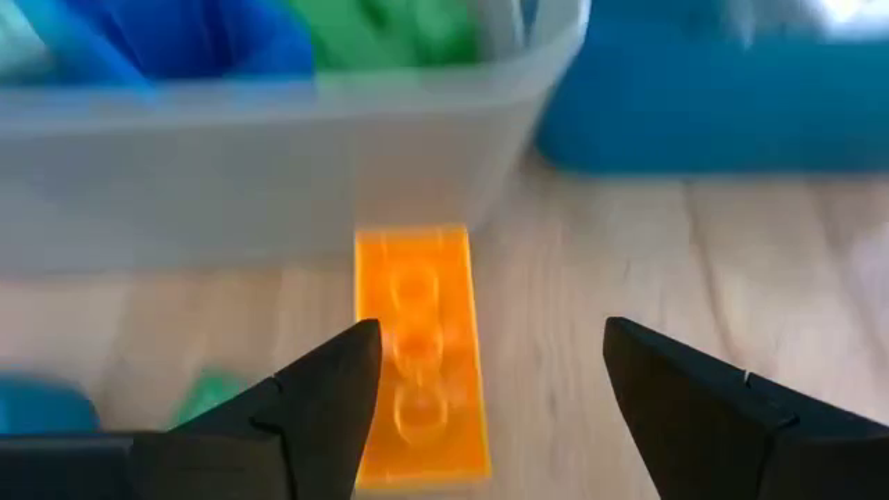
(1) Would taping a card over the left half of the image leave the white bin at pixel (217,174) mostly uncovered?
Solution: No.
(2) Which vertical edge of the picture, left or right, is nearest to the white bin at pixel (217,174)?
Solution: Left.
